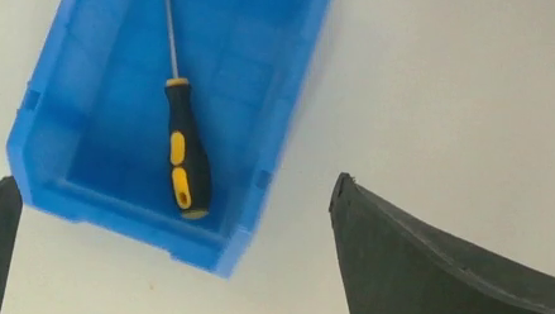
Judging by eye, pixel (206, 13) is 41.1 centimetres from the camera.
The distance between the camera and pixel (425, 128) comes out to 43.7 centimetres.
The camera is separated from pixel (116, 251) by 40.0 centimetres.
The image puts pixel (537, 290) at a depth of 8.6 centimetres.
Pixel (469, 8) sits 44.5 centimetres from the camera.
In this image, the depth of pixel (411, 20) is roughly 43.8 centimetres.
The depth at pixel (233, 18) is 41.4 centimetres.
